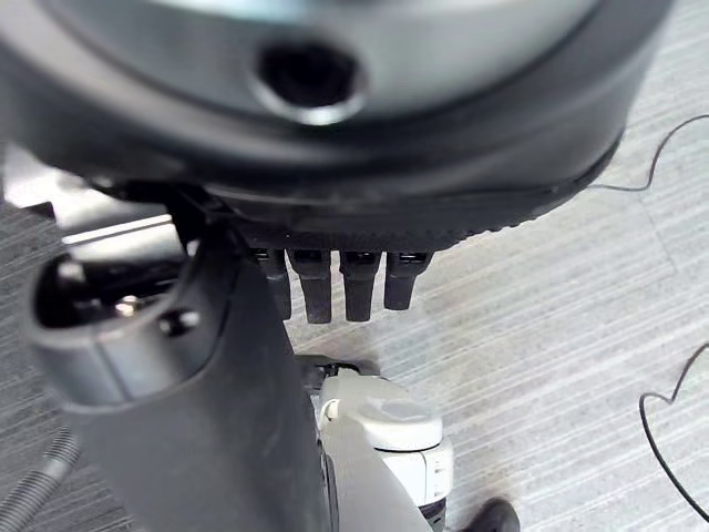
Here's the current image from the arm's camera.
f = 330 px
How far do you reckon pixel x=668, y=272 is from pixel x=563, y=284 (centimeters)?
roughly 19.8cm
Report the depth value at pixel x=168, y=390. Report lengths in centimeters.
roughly 5.0cm
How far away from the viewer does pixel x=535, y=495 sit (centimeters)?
roughly 58.5cm
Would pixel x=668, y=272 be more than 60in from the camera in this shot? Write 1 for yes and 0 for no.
0
